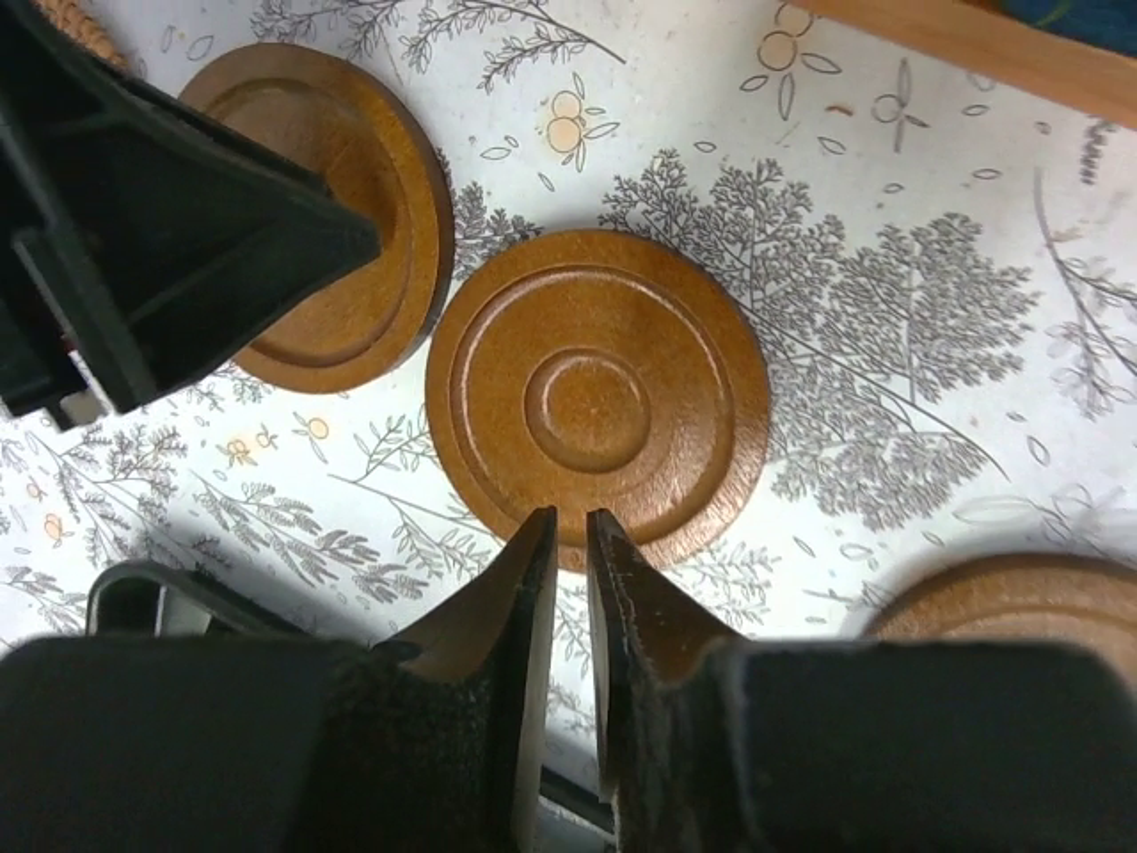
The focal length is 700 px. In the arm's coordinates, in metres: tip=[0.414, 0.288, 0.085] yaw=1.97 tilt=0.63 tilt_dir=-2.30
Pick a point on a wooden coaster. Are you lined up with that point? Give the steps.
Wooden coaster: pixel (597, 372)
Going straight down, the gripper lands at: (642, 428)
Offset right in the picture ≈ -0.015 m
Offset up in the picture ≈ 0.016 m
Picture right, in the arm's axes = (cos(yaw), sin(yaw)) = (cos(1.97), sin(1.97)) = (-0.389, 0.921)
Picture up, in the arm's axes = (-sin(yaw), cos(yaw)) = (-0.921, -0.389)
Move = offset right · picture right + offset up · picture up = -0.015 · (-0.389, 0.921) + 0.016 · (-0.921, -0.389) = (-0.009, -0.020) m
New position = tip + move = (0.414, 0.288) + (-0.009, -0.020) = (0.405, 0.268) m
Length of the move = √((-0.009)² + (-0.020)²) = 0.022 m
Lined up (within 0.02 m)? 0.022 ≥ 0.02, so no
